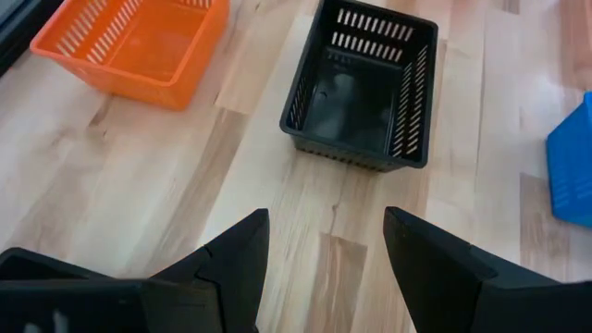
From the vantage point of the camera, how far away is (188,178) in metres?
0.252

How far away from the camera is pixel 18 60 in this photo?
279 millimetres

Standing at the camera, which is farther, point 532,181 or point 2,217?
point 532,181

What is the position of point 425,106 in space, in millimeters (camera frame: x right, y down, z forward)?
(102, -50, 240)

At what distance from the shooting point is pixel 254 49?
0.313 meters

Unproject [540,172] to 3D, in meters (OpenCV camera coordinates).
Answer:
(0.237, 0.003, 0.291)

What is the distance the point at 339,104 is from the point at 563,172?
214mm

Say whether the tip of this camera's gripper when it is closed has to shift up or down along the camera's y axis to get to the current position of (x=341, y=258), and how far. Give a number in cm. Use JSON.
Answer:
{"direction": "down", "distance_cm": 5.2}

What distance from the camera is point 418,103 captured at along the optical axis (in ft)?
0.838

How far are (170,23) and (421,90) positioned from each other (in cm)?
25.8

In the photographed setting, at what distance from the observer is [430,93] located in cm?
24.4

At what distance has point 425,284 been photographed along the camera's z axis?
0.255 ft

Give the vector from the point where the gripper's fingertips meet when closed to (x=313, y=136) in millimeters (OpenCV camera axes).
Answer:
(0, -43, 108)

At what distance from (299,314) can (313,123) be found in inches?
6.30

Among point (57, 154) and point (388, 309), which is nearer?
point (388, 309)

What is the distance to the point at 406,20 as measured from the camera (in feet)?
0.917

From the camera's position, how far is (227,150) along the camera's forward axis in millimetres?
265

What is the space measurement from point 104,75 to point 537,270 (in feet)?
1.283

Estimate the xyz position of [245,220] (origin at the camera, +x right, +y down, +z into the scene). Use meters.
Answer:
(-0.017, 0.016, 0.094)

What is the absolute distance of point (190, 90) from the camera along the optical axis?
266mm

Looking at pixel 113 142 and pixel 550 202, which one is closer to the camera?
pixel 113 142

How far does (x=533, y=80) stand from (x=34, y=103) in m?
0.509

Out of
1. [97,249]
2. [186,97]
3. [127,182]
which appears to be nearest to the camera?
[97,249]

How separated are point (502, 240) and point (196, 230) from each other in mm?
260

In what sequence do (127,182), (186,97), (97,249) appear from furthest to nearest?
(186,97)
(127,182)
(97,249)

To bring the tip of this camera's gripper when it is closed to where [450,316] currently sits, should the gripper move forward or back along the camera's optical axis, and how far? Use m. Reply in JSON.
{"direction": "back", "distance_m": 0.042}

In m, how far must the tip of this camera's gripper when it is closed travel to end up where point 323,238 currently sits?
0.140
